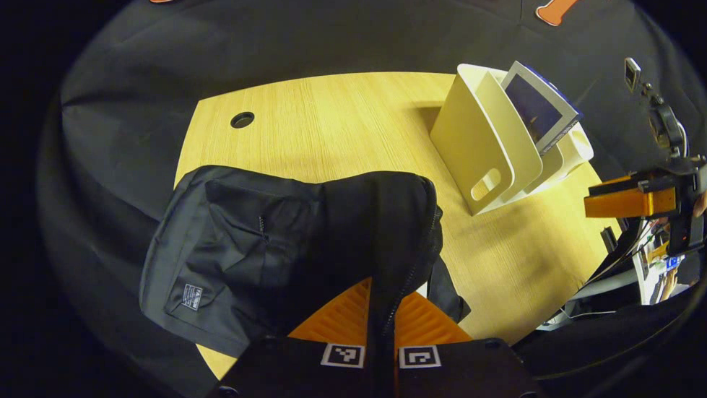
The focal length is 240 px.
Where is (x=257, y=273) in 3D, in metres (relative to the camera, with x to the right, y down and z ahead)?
(-0.132, 0.114, 0.280)

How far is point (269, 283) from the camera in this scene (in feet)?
0.91

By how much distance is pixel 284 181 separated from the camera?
1.016ft

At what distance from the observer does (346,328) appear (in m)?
0.09

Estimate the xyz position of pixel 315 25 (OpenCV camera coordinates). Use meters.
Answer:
(-0.094, -0.401, 0.344)

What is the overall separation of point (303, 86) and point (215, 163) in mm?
299

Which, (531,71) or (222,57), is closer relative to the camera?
(531,71)

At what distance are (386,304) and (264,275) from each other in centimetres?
22.7

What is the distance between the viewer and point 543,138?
280 mm

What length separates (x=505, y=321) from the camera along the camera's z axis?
0.29m

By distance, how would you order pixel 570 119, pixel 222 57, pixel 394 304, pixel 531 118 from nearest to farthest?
pixel 394 304
pixel 570 119
pixel 531 118
pixel 222 57

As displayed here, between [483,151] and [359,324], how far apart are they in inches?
12.82

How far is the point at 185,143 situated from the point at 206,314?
415 millimetres

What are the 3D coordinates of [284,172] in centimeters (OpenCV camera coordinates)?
(-12.3, -5.3, 39.5)

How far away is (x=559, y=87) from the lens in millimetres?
563

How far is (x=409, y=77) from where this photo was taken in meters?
0.54

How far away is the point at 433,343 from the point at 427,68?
69.9 centimetres

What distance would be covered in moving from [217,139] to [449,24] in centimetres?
60.9

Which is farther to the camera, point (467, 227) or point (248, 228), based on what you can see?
point (467, 227)

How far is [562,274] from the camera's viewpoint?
0.32 metres

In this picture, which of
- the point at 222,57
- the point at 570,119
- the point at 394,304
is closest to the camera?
the point at 394,304

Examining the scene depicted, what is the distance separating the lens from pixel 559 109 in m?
0.23

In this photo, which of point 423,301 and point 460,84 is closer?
point 423,301
